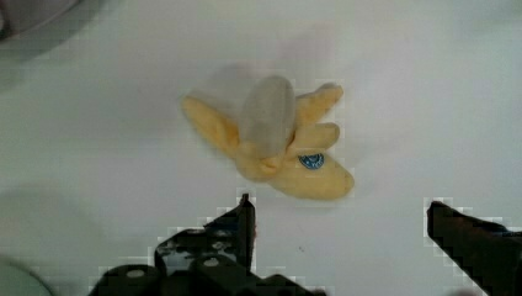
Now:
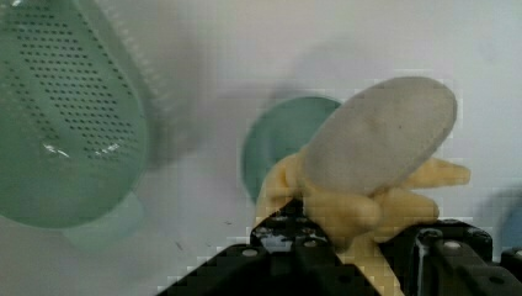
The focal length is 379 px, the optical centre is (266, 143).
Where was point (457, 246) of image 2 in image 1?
on the gripper
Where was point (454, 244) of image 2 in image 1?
on the gripper
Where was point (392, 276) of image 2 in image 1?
moved
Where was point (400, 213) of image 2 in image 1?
moved
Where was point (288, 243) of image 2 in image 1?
on the gripper
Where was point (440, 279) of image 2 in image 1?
on the gripper
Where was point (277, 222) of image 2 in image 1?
on the gripper
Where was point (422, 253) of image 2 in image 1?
on the gripper
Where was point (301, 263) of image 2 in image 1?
on the gripper
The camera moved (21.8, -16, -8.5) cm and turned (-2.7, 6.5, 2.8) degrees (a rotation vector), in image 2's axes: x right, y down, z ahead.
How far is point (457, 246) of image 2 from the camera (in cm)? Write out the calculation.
In image 1: it moves with the camera, so can't triangulate
Estimated depth ~ 11.9 cm
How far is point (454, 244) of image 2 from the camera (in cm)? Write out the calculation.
In image 1: it moves with the camera, so can't triangulate
Estimated depth ~ 12.0 cm
